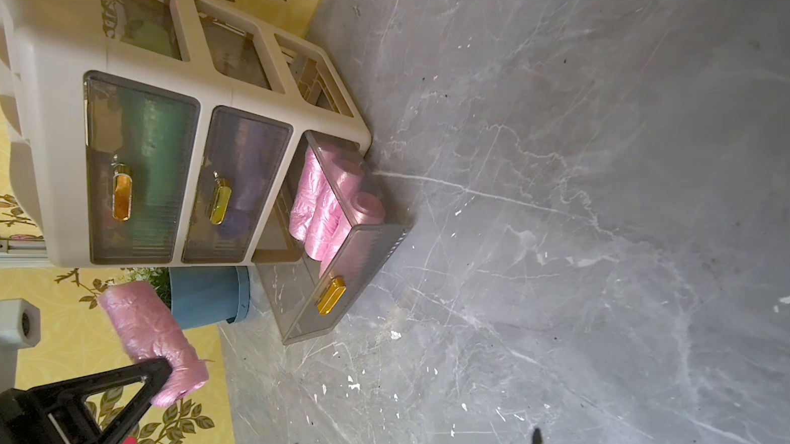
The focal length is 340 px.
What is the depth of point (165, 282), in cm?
59.0
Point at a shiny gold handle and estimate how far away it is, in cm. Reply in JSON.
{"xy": [335, 290], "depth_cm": 32.5}
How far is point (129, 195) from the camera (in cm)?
28.1
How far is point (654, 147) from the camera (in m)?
0.185
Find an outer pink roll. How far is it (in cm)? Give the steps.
Position in the image: (148, 330)
Edges: (126, 283), (185, 395)
Apparent size = sqrt((185 - 126)^2 + (395 - 283)^2) = 127 px
Physical size: about 9.3 cm
Distance = focal length * physical size / apparent size = 340 * 9.3 / 127 = 24.9 cm
